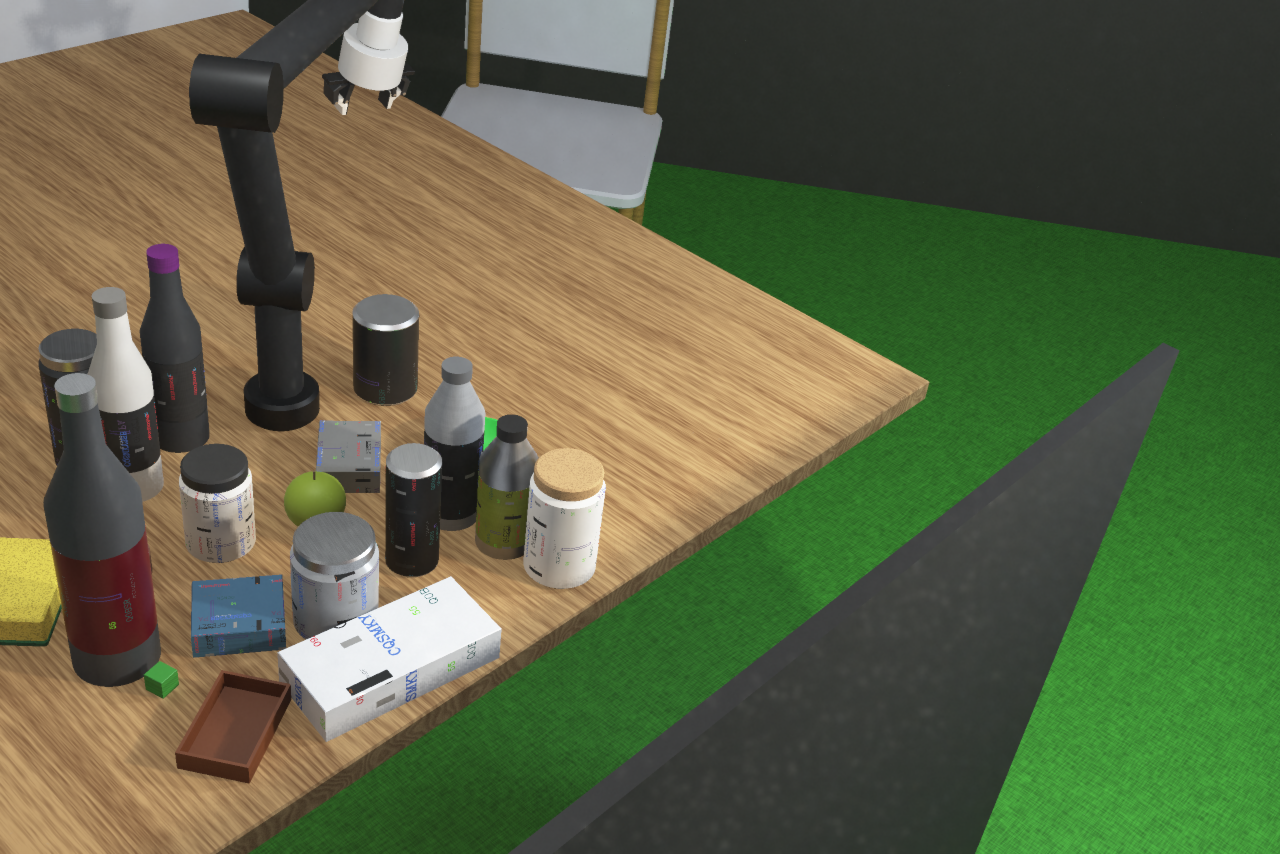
Say the depth of the jar at column 333, row 572. (in m) Return JSON.
Answer: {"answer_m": 1.3}
Need depth of the tray at column 234, row 727 from the camera. (in m) Return JSON.
Answer: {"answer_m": 1.2}
The bottle at column 99, row 548 — depth? (in m) Return JSON.
Answer: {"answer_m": 1.2}
The jar at column 333, row 572 from the bottle at column 99, row 548, distance? (in m) Return JSON.
Answer: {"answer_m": 0.2}
